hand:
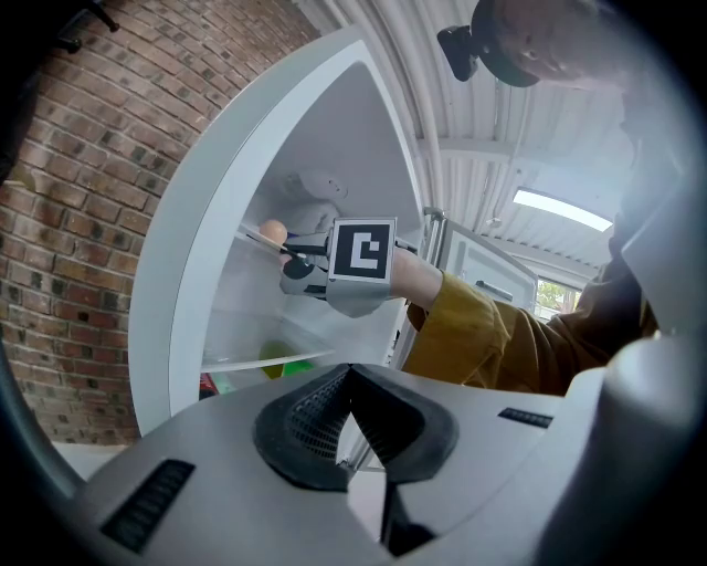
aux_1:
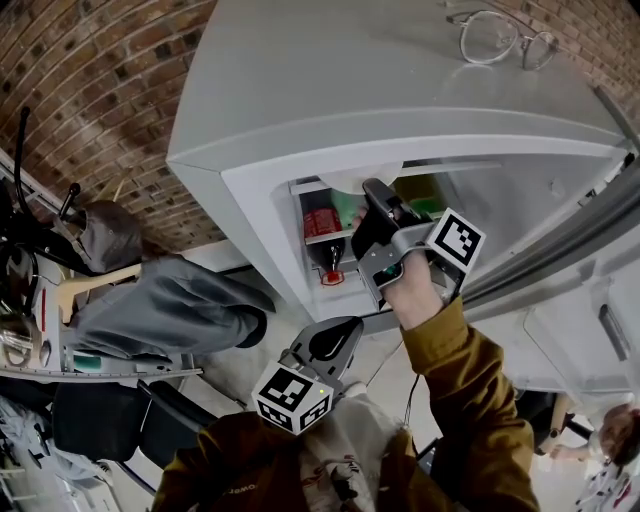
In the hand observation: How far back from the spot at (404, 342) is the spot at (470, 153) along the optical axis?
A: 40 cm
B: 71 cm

B: 71 cm

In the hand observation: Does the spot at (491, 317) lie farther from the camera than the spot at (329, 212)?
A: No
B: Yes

A: No

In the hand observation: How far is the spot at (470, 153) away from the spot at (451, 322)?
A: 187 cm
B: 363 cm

A: 187 cm

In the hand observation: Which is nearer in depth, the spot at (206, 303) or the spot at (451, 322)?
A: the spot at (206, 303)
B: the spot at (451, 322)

A: the spot at (206, 303)

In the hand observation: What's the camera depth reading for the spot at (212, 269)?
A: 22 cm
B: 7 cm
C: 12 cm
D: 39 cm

B: 7 cm

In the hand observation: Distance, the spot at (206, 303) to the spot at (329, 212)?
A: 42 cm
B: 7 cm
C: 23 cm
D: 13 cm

A: 42 cm

